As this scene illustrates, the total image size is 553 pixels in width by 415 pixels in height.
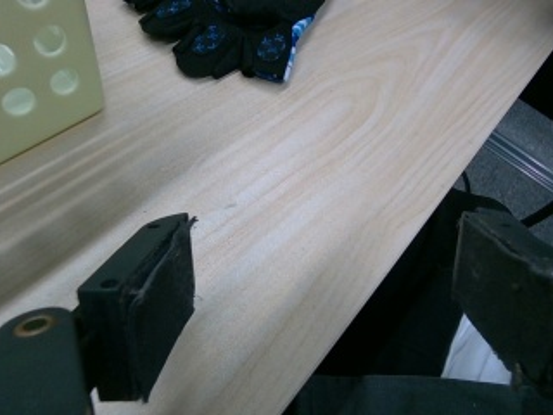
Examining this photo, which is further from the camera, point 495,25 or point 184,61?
point 495,25

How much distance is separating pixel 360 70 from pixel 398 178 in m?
0.07

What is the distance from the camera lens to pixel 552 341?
62mm

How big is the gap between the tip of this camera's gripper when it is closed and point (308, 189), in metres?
0.04

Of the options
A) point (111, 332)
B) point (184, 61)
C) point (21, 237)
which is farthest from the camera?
point (184, 61)

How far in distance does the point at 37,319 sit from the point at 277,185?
9.4 cm

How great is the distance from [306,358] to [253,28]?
0.500ft

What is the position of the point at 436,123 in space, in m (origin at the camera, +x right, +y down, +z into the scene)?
(0.080, -0.042, 0.183)

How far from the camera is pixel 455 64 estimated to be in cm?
21.4

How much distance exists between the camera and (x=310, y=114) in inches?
6.68

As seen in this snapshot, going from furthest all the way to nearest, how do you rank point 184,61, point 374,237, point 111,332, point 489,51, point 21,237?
point 489,51 → point 184,61 → point 374,237 → point 21,237 → point 111,332

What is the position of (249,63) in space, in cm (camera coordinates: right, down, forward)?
(-1.2, -6.6, 17.1)

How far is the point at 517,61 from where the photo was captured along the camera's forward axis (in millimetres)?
229

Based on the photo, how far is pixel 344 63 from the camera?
0.641ft

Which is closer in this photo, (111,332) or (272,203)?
(111,332)

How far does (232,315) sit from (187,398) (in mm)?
25

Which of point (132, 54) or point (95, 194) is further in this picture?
point (132, 54)

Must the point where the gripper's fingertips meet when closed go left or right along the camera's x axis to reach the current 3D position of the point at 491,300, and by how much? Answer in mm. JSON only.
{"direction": "right", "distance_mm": 31}

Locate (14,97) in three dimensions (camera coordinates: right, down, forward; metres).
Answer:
(-0.078, -0.033, 0.116)

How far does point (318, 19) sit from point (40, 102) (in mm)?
153

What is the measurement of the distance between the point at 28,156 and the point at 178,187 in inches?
2.04

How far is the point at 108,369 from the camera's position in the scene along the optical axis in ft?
0.22

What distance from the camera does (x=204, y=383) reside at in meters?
0.10

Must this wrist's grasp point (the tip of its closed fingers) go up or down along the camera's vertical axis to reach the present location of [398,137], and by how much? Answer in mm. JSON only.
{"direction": "up", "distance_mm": 40}

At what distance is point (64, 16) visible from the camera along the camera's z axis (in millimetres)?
110

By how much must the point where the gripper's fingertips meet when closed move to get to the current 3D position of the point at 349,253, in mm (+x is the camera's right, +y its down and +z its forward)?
(11, 9, 22)

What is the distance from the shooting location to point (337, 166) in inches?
6.15
